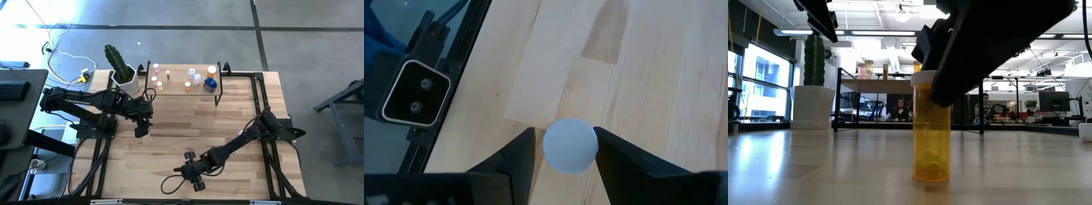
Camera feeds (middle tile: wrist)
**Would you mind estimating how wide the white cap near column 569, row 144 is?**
About 2.7 cm across.

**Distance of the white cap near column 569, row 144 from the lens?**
Looks like 8.9 cm.

